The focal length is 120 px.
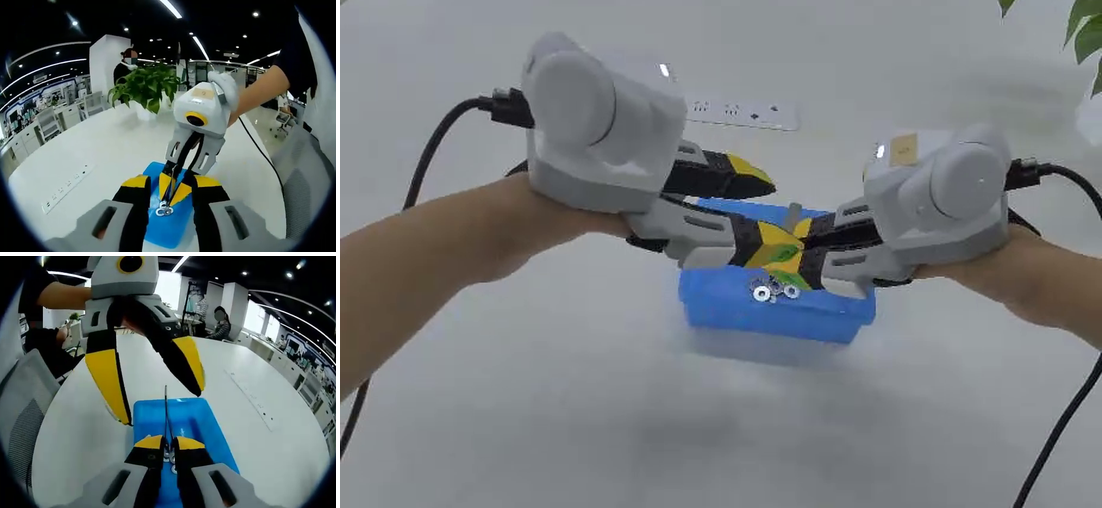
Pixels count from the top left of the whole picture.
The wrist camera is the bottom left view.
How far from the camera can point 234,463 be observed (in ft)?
0.322

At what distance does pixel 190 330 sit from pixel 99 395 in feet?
7.379

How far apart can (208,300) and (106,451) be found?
4.907 metres

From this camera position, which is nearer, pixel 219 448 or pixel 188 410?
pixel 219 448

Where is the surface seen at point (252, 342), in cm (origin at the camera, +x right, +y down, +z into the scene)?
(209.6, -101.9, 217.6)

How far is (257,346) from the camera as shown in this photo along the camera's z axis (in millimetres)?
2189

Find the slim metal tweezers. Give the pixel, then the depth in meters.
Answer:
(165, 410), 0.189 meters

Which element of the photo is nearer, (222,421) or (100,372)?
(100,372)

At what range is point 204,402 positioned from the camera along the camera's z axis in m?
0.189

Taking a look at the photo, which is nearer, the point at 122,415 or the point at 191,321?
the point at 122,415

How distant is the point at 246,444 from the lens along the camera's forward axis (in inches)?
6.54

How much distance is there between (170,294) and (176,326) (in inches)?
176.87

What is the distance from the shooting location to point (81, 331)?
0.066 metres

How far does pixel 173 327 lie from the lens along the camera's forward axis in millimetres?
92

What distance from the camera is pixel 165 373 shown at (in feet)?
1.109

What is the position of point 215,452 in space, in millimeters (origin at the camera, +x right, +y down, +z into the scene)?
(71, 106, 139)

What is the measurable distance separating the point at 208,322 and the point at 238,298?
157.3cm

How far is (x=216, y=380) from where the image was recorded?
0.338m
